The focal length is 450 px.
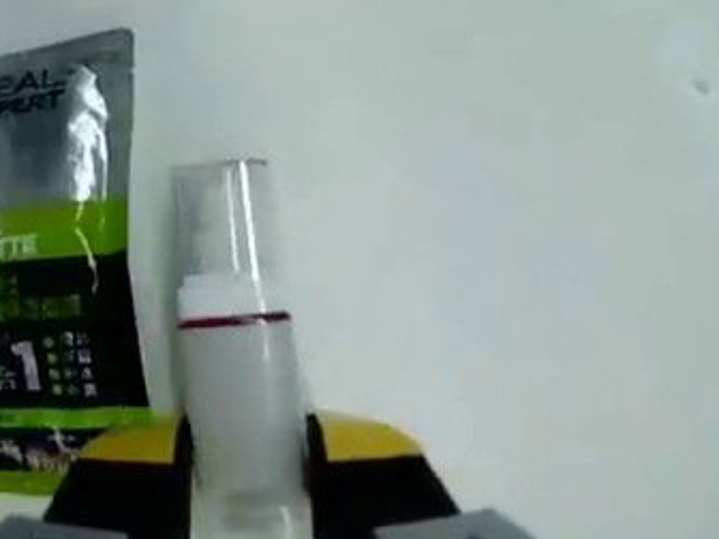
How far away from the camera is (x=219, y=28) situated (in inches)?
5.36

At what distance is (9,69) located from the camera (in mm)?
113

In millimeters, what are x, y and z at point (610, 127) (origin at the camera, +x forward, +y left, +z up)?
(176, -119, 59)

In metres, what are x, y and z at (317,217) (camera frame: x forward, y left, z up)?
(0.136, 0.013, 0.016)

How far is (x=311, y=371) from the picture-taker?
13.1 centimetres

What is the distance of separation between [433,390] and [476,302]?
1.24 inches

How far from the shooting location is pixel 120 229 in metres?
0.118

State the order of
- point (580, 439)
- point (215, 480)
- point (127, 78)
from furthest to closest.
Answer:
1. point (580, 439)
2. point (127, 78)
3. point (215, 480)

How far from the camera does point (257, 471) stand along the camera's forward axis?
0.098 meters

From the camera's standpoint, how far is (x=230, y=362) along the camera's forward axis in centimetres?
9.9

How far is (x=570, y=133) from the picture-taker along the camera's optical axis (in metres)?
0.168

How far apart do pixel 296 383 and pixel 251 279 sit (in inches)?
1.11

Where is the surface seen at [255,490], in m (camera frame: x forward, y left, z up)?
(0.097, 0.022, -0.054)

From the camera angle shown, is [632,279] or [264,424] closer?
[264,424]

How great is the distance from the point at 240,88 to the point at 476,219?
90mm

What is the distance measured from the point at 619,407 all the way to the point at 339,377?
0.123 metres

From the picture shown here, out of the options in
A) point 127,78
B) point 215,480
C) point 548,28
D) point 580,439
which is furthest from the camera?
point 548,28

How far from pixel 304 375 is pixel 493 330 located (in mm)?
64

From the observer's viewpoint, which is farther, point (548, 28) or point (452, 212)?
point (548, 28)

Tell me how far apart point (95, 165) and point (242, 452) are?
3.75 inches

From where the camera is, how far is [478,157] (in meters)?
0.154

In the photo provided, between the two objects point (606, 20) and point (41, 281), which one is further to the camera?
point (606, 20)

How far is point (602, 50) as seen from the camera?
0.603 feet
